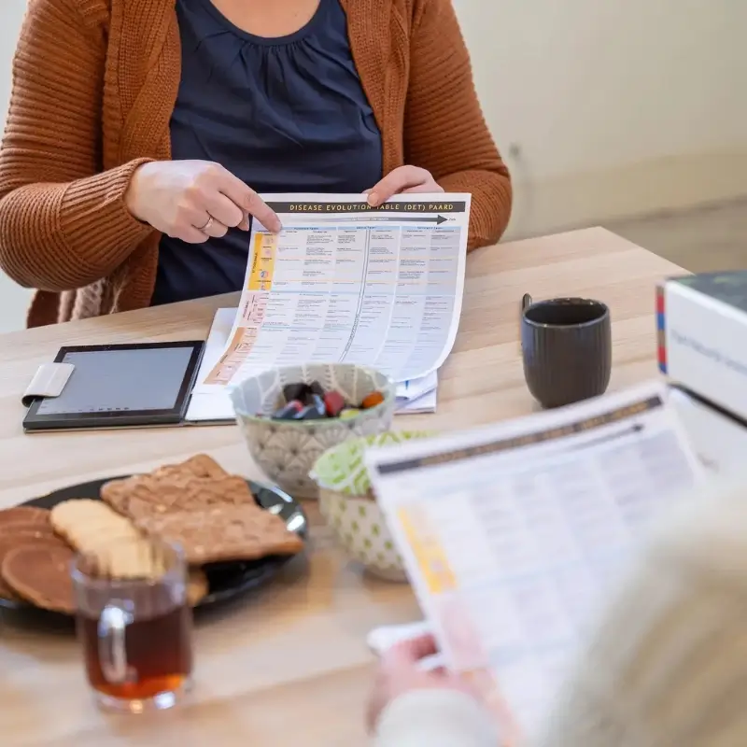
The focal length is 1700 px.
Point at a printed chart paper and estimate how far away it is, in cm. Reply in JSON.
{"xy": [531, 532], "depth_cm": 112.7}
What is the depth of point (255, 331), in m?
1.685
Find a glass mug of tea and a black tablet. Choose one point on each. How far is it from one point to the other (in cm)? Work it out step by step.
Glass mug of tea: pixel (135, 624), depth: about 108.2 cm
Black tablet: pixel (120, 387), depth: about 158.6 cm
Difference in the image plane: about 16.9 cm
Depth difference = 158.6 - 108.2 = 50.4 cm
Total distance = sqrt(difference in the image plane^2 + depth difference^2) = sqrt(16.9^2 + 50.4^2) = 53.2 cm
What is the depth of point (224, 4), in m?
1.986
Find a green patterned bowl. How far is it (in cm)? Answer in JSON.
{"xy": [359, 503], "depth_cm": 119.9}
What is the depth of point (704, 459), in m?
1.201
